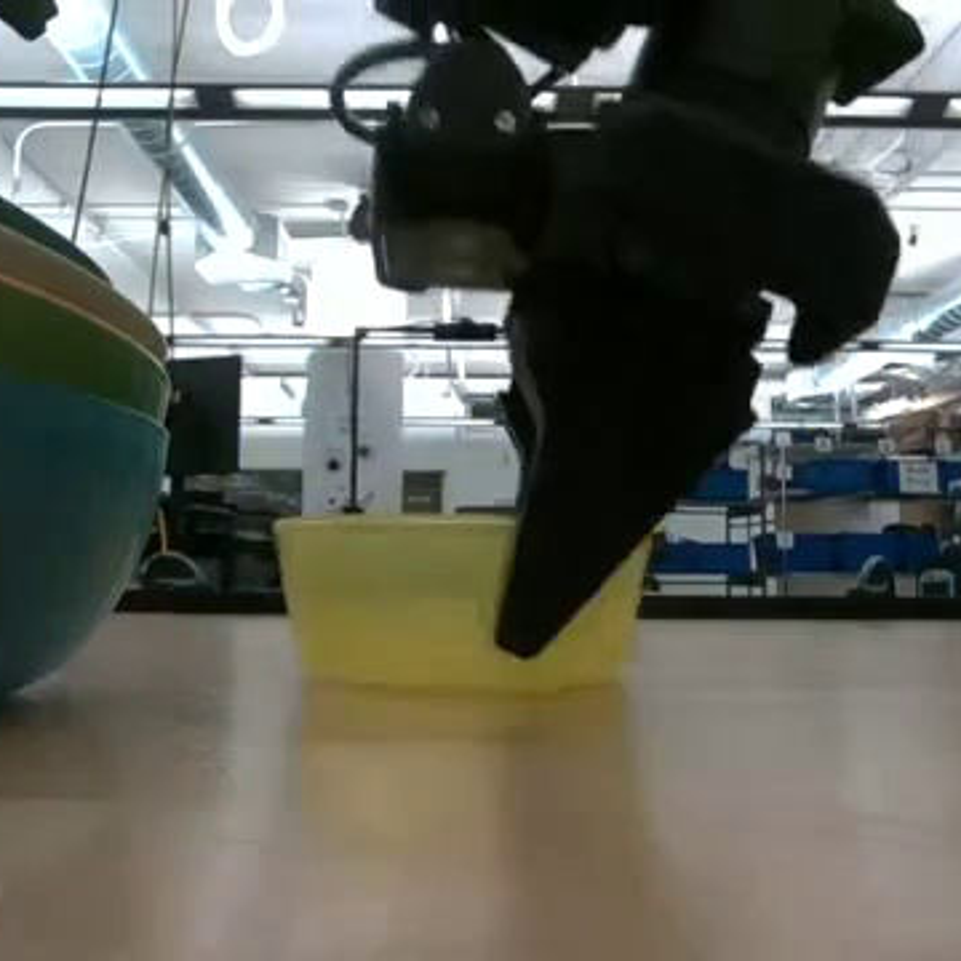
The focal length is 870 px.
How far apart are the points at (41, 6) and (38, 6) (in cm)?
0.1
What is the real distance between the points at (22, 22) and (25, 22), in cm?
0.1
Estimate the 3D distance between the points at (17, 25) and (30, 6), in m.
0.041
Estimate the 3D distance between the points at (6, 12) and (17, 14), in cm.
0.4
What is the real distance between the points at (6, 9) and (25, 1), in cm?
4.2
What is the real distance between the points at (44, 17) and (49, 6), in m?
0.005
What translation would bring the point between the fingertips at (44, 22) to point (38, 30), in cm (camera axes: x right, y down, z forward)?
-1.0, -0.4, 1.4
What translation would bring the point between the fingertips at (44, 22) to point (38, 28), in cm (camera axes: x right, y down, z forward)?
-0.9, -0.5, 1.4
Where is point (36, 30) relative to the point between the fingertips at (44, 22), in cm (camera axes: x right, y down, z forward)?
-1.1, -0.3, 1.4
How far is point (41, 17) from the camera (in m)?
0.377
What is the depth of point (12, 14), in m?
0.404
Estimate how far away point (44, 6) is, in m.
0.376
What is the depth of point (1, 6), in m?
0.401
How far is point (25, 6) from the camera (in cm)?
37.2
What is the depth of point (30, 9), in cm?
37.4
